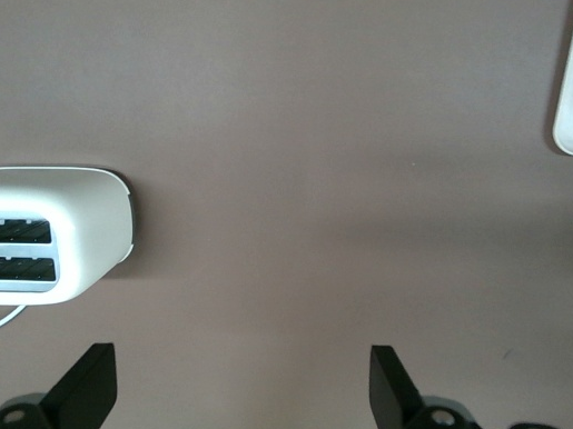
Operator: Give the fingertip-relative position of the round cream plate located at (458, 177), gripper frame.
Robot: I'd need a view that shows the round cream plate, and this one doesn't.
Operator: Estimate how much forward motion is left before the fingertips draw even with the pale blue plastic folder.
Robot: I don't see a pale blue plastic folder.
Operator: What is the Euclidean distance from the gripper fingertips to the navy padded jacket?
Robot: I can't spot any navy padded jacket.
